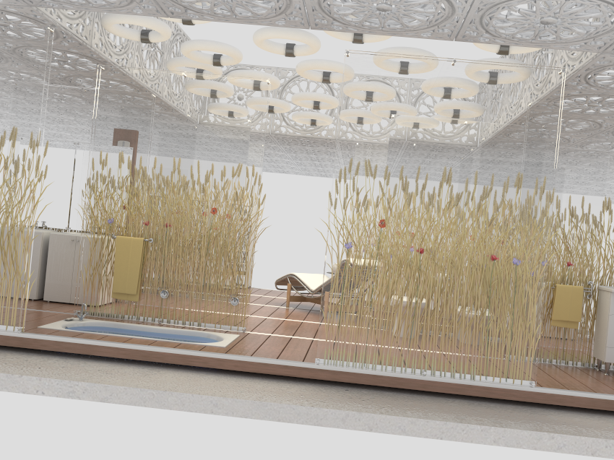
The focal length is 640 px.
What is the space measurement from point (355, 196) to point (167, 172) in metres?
2.33

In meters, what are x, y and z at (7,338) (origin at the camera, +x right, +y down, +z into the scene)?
(-2.52, 0.91, 5.49)

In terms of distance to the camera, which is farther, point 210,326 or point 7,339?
point 210,326

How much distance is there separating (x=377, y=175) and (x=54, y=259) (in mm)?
4190

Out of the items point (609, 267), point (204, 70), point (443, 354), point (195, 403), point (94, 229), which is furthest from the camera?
point (204, 70)

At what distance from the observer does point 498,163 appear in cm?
516

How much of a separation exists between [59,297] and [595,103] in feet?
21.0

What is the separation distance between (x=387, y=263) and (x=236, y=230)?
1.97 m

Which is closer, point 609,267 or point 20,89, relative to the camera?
point 20,89

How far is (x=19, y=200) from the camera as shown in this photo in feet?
18.0

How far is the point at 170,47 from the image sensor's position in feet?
31.1

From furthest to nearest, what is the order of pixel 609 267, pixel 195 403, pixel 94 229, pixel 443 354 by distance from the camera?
pixel 94 229
pixel 609 267
pixel 443 354
pixel 195 403

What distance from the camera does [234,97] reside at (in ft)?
21.7

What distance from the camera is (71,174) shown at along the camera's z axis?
8.02 meters

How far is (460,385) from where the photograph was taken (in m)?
5.18

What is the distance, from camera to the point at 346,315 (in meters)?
5.24

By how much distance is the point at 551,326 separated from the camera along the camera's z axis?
632 centimetres

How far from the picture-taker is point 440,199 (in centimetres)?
519

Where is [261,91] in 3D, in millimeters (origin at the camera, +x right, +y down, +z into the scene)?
(-468, -1421, 6594)

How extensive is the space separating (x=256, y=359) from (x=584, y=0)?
363 centimetres

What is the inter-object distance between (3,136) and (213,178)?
196 centimetres

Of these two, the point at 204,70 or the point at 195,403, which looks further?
the point at 204,70

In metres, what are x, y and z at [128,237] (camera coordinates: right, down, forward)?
(-1.82, 0.08, 6.60)
